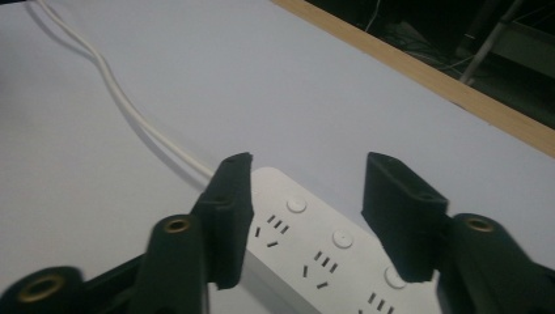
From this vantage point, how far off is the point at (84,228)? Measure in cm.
21.9 centimeters.

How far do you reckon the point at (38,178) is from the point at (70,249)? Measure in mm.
79 millimeters.

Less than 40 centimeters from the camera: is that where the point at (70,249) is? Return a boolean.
True

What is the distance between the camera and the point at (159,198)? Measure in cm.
24.1 centimeters.

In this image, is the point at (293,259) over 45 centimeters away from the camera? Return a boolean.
False

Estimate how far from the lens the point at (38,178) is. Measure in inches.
9.5 inches.

